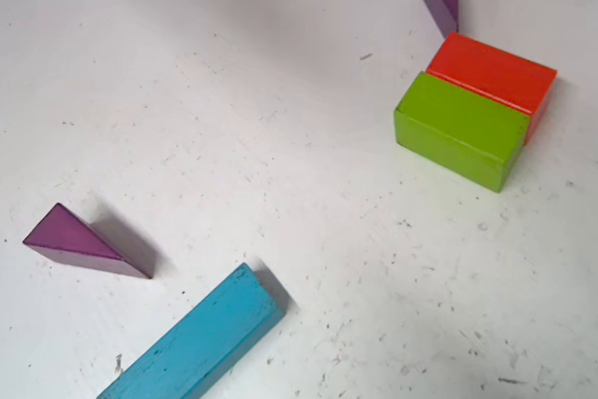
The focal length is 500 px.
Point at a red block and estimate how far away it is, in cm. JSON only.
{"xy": [496, 74], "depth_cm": 25.6}
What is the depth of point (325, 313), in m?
0.244
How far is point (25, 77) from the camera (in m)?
0.371
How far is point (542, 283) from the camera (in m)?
0.231
